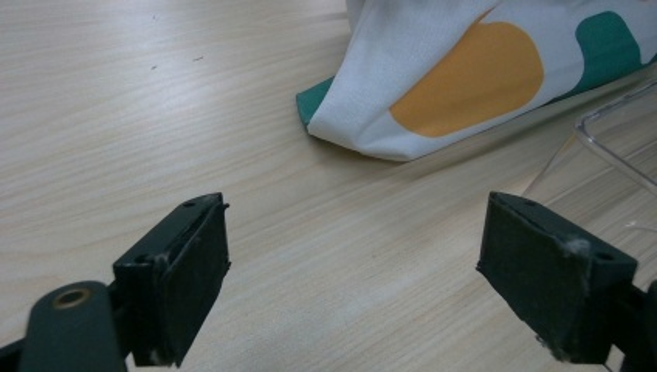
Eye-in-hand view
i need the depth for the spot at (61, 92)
23.0 cm
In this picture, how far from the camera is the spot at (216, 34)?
29.6 cm
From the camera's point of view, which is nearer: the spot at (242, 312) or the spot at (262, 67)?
the spot at (242, 312)
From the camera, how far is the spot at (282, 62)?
27.5 cm
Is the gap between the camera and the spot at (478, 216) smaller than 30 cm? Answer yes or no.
yes
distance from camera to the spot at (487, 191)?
20.4 cm
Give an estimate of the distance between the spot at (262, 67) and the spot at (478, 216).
19.5 cm
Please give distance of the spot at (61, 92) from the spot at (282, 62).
15.8 cm
